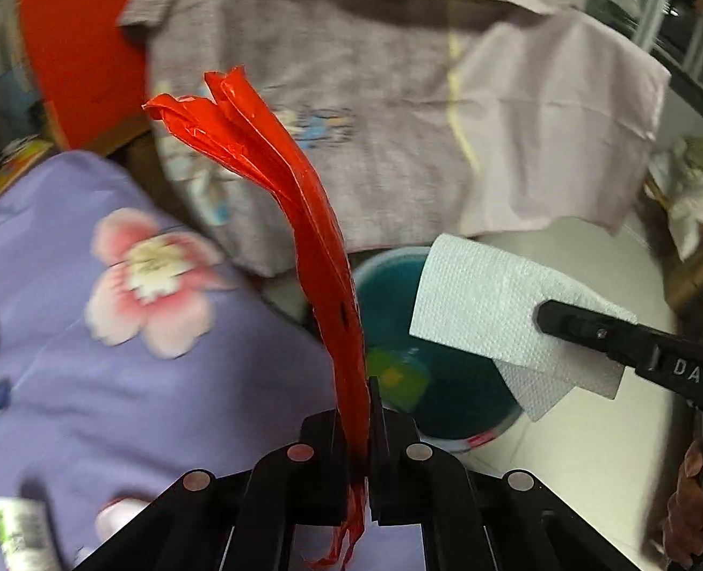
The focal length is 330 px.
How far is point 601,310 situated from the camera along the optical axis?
136 millimetres

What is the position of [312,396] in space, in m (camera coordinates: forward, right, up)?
(0.212, -0.026, -0.074)

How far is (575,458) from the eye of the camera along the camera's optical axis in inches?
24.86

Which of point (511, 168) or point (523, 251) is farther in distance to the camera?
point (523, 251)

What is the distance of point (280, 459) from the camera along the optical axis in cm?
7.2

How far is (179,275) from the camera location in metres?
0.237

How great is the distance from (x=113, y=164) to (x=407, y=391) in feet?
1.735

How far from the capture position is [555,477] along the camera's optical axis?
607 mm

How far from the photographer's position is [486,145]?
47.1 centimetres

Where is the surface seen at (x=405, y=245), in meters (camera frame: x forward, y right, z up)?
(0.401, 0.066, 0.049)

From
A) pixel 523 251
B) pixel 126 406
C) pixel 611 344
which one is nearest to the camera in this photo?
pixel 611 344

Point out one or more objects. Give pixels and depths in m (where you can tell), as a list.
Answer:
- red wrapper [305, 215]: 0.064 m
- purple-covered bench [69, 344]

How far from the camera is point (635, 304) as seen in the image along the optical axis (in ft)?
3.158

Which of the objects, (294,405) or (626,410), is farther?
(626,410)

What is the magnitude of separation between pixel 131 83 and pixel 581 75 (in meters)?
0.729

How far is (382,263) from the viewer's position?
36.5 centimetres

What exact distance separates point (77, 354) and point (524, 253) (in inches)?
46.77

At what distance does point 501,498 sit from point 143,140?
574 mm
